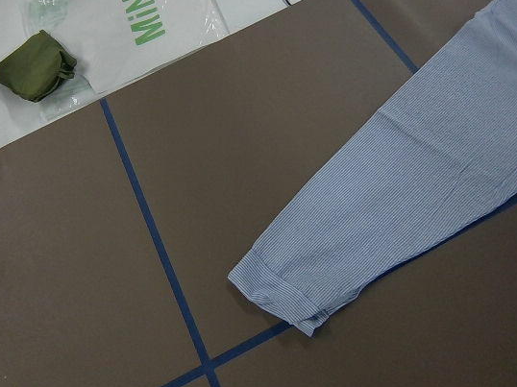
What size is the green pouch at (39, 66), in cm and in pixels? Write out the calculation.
Real size ≈ 11.3 cm
Edge pixels: (11, 90), (62, 48)
Apparent size = √((62 − 11)² + (90 − 48)²) = 66 px
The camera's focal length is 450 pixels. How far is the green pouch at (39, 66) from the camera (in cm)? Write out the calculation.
Distance = focal length × real size ÷ apparent size = 450 × 11.3 ÷ 66 = 77.0 cm
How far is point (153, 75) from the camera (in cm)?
65.9
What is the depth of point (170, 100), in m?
0.636
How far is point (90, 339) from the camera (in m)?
0.513
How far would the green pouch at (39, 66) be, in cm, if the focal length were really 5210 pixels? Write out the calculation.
Distance = focal length × real size ÷ apparent size = 5210 × 11.3 ÷ 66 = 892.0 cm
